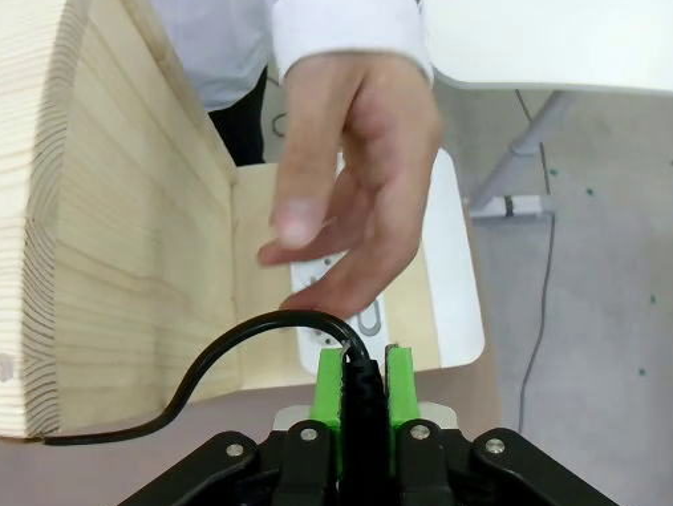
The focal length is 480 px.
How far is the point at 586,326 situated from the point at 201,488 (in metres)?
1.462

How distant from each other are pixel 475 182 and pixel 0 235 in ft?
4.717

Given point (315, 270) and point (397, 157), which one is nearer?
point (397, 157)

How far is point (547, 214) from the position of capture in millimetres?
1395

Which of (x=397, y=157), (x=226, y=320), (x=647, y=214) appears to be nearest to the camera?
(x=397, y=157)

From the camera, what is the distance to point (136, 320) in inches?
7.66

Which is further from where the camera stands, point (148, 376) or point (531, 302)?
point (531, 302)

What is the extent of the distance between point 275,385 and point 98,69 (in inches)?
11.36

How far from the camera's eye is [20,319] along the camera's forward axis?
11.2 cm

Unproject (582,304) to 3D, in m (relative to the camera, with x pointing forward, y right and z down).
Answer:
(1.327, 0.747, 0.160)

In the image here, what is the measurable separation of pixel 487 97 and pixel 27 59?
5.164 feet

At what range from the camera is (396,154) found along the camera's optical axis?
0.636 ft

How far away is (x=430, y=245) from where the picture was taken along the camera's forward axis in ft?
1.342

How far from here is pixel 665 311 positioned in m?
1.310

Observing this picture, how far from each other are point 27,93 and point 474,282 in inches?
14.11

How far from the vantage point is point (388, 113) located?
7.58 inches

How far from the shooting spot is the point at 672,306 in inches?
51.68

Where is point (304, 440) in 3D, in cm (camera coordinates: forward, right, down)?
(10.8, -0.8, 4.5)

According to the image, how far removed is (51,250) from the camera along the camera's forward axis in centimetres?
13.1

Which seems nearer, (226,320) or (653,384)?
(226,320)

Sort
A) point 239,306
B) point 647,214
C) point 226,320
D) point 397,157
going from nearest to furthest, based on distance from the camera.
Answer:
point 397,157
point 226,320
point 239,306
point 647,214

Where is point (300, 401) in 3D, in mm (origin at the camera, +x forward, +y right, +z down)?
(432, -34, 138)

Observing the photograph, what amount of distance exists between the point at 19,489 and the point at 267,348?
1.157 feet
